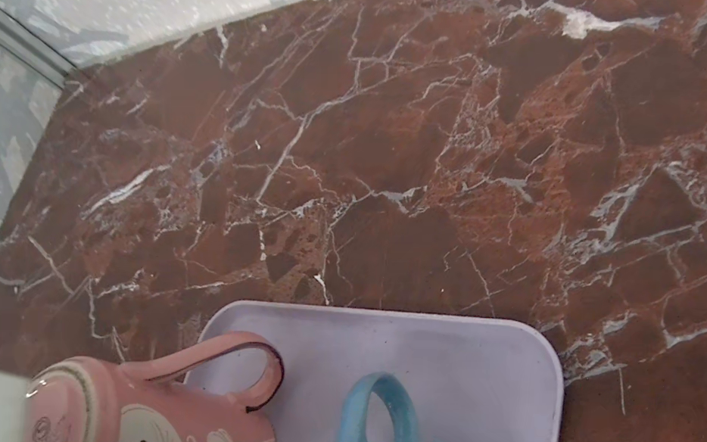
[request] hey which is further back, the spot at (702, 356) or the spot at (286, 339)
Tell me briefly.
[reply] Farther: the spot at (286, 339)
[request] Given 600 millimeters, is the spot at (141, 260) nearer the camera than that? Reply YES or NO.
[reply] YES.
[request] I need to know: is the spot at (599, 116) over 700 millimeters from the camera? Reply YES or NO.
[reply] NO.
